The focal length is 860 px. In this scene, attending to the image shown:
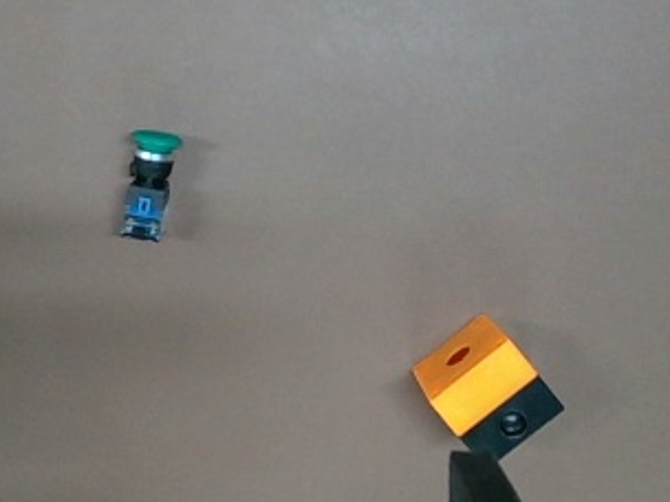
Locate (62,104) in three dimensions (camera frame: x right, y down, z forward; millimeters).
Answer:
(-208, -112, 630)

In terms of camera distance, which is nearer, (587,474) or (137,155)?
(137,155)

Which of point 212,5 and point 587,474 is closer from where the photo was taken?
point 212,5

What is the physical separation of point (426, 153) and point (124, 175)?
23.3 centimetres

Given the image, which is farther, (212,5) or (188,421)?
(188,421)

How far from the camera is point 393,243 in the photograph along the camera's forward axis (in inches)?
26.42

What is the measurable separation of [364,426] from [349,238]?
151 millimetres

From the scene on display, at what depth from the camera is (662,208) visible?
682mm

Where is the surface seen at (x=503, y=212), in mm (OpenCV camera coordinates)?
(128, -31, 673)

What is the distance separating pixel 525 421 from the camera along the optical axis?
0.63 metres

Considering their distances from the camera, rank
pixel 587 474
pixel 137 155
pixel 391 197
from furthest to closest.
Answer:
pixel 587 474, pixel 391 197, pixel 137 155

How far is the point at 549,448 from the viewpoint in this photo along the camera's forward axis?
2.337 feet

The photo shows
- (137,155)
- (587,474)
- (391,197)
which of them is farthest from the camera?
(587,474)

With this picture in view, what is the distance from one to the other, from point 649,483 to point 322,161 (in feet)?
1.20

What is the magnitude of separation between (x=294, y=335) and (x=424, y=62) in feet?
0.77

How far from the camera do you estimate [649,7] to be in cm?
65.2

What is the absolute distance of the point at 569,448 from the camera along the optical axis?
0.71 metres

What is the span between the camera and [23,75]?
62.3 cm

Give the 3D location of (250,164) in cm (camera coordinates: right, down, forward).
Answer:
(-6.6, -6.7, 65.0)

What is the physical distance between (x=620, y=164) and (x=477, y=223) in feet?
0.39

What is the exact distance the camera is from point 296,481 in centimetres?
70.2

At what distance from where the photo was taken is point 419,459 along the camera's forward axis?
27.80 inches

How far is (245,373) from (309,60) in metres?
0.25
